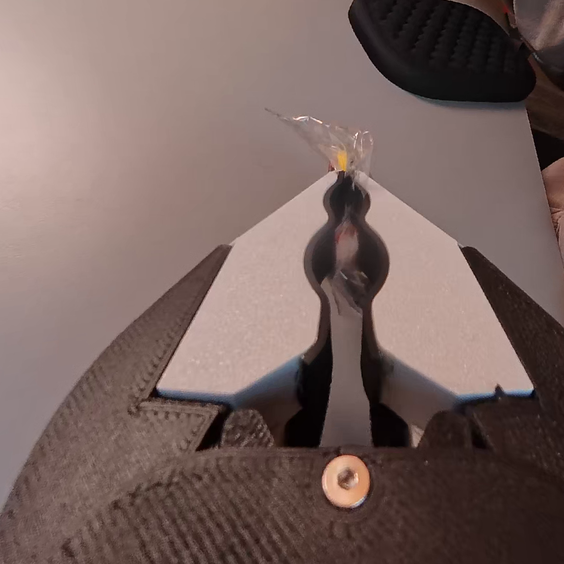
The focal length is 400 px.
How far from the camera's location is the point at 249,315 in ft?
0.271

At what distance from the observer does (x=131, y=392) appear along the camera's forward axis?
74 mm

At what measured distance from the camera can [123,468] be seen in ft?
0.214

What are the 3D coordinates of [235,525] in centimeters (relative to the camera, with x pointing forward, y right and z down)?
(5.4, -0.4, 2.7)

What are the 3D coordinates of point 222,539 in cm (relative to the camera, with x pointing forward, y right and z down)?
(5.3, -0.6, 2.8)

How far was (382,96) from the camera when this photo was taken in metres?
0.267

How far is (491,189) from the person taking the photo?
25.4cm

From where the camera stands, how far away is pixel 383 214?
10.3 centimetres

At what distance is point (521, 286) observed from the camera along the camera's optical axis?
0.225m

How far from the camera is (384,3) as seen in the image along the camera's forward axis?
0.949ft

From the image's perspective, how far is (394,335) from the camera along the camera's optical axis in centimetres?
7.5

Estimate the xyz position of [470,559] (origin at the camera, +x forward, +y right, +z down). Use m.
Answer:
(0.047, 0.022, 0.030)

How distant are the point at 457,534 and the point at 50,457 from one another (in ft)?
0.183
